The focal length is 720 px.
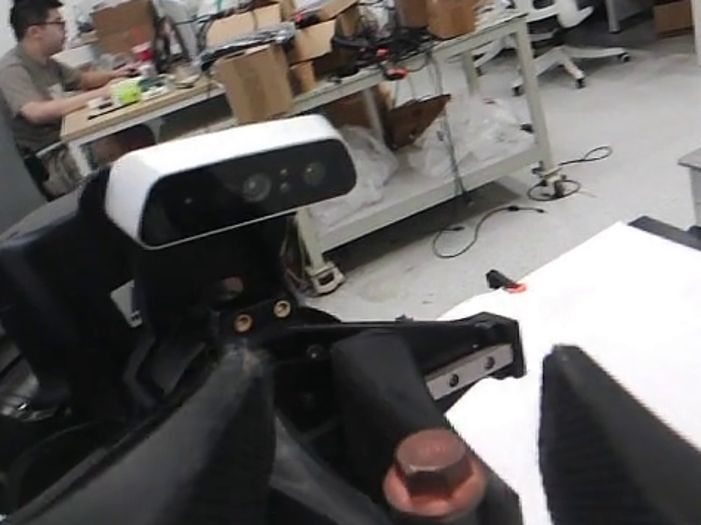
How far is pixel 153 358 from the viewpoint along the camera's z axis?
0.731 ft

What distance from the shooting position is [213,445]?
0.304 feet

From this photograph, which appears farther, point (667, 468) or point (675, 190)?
point (675, 190)

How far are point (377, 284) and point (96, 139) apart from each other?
1.17 metres

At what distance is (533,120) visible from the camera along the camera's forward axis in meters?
2.66

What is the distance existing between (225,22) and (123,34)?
106.3 centimetres

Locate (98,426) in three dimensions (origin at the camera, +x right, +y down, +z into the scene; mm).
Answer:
(-80, 52, 246)

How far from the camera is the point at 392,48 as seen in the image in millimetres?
2408

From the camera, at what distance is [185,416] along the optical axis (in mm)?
98

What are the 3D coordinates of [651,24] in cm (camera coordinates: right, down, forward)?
(181.4, -143.2, 418.2)

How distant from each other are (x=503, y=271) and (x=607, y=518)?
2.27 m

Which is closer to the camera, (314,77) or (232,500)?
(232,500)

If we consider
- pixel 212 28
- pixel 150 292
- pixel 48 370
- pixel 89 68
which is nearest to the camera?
pixel 150 292

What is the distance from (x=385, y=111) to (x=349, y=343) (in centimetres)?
286.9

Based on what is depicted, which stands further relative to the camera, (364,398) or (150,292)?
(150,292)

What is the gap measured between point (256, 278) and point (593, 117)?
3261 millimetres

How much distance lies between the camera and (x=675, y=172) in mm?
2495

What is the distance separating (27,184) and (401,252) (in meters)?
1.25

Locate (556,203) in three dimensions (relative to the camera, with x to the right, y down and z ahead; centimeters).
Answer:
(75.4, -21.4, 260.3)

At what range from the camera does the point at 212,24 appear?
2.66 meters

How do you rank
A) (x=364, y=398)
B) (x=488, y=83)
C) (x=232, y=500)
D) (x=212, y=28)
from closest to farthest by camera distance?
1. (x=232, y=500)
2. (x=364, y=398)
3. (x=212, y=28)
4. (x=488, y=83)

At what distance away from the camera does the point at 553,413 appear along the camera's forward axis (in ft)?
0.37

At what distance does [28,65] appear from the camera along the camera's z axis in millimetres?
2859
